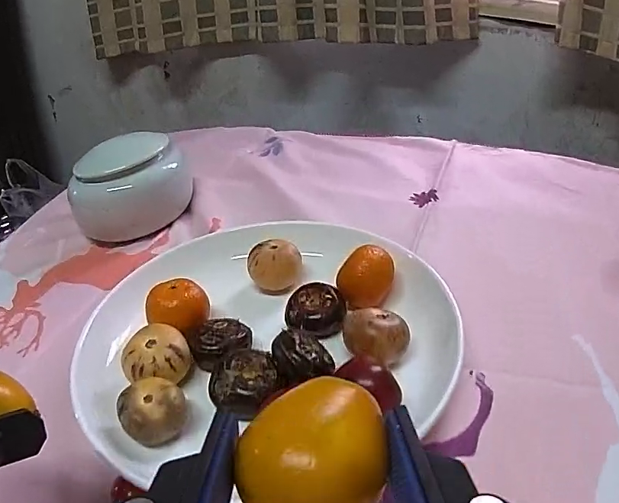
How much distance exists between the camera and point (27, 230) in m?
0.498

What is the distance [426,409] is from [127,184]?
34.6 centimetres

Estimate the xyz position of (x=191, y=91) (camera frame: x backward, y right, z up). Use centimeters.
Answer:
(-114.0, -30.1, 41.7)

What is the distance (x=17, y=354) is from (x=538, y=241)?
0.460 m

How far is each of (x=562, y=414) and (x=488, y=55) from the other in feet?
2.718

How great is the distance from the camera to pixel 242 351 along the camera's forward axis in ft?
0.897

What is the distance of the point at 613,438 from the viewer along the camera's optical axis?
0.221 meters

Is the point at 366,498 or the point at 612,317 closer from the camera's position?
the point at 366,498

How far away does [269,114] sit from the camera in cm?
110.7

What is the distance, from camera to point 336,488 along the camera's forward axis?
0.312 ft

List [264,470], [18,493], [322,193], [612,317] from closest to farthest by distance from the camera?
1. [264,470]
2. [18,493]
3. [612,317]
4. [322,193]

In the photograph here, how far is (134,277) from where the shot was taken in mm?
353

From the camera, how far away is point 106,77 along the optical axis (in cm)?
119.6

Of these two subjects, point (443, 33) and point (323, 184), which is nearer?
point (323, 184)

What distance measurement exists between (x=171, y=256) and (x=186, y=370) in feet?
0.409

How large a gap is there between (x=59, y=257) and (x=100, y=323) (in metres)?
0.186

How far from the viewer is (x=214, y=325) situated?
30.1cm

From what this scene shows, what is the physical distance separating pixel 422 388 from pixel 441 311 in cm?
5.8

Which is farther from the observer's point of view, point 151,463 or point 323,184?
point 323,184

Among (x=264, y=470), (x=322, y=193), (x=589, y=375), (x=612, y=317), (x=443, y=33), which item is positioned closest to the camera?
(x=264, y=470)

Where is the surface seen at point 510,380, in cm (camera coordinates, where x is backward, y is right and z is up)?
(-27.2, 12.9, -8.0)

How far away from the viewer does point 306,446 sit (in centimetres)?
9.9

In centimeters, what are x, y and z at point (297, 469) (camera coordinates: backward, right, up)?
(-9.6, -0.3, -4.8)
